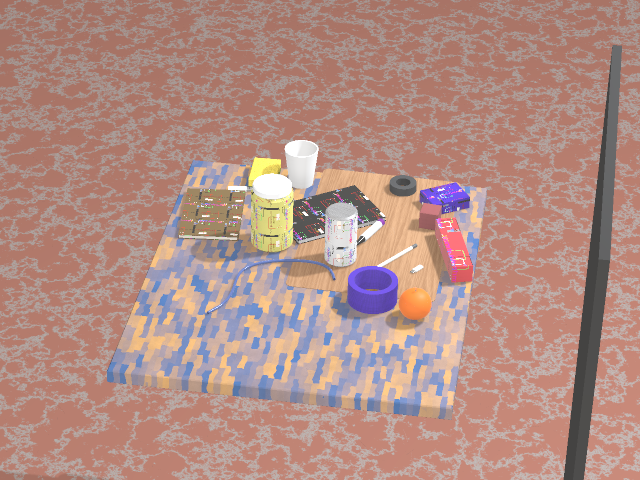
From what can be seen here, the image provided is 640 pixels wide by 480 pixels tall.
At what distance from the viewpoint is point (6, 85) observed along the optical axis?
6434 millimetres

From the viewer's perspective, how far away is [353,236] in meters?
3.98

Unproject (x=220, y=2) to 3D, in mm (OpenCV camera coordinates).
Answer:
(-357, -853, 6968)

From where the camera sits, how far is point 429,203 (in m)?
4.19

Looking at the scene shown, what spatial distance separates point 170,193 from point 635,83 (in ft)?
5.52

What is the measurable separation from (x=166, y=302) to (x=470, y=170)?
229.2cm

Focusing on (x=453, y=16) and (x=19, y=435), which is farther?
(x=453, y=16)

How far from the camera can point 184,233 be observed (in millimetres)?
4099

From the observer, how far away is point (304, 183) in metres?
4.26

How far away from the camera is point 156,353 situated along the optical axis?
3763mm

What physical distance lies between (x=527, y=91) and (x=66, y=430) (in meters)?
2.25

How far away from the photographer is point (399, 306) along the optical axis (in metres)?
3.86

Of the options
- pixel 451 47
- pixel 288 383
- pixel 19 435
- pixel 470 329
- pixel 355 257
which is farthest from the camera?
pixel 451 47

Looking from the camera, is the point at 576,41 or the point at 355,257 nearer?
the point at 355,257

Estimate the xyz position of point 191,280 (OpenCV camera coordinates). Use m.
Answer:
(-0.263, 0.083, 3.971)

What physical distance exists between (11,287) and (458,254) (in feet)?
6.15

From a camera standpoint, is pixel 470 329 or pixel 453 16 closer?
pixel 470 329

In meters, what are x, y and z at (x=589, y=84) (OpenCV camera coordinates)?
(0.904, -0.521, 6.507)

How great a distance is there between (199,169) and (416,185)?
0.49 metres

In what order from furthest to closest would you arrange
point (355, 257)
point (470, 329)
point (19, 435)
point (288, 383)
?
point (470, 329), point (19, 435), point (355, 257), point (288, 383)

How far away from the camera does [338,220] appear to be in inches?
155.54

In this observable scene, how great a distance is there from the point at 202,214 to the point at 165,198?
1.72 metres

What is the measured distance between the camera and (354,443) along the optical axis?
4.92m
